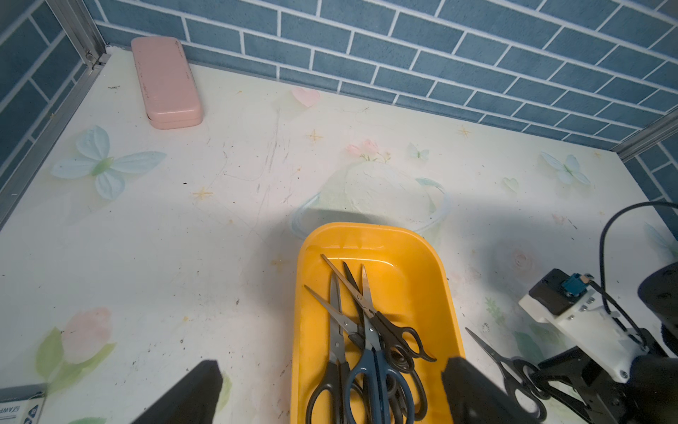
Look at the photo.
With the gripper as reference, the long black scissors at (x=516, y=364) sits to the right.
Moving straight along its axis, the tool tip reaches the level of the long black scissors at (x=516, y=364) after 13 centimeters.
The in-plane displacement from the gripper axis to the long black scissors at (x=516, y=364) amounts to 24 centimeters right and 20 centimeters down.
